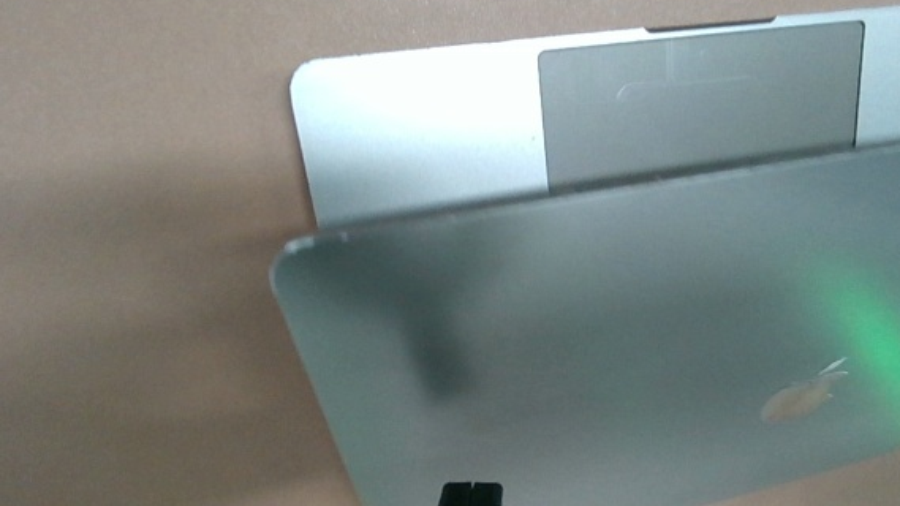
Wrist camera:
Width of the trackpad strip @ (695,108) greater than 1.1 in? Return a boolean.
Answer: true
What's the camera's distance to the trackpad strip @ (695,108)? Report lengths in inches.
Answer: I'd estimate 9.2 in.
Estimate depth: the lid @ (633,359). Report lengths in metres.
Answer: It's 0.252 m away.
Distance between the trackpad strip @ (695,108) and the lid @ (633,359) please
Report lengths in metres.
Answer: 0.102 m or so.
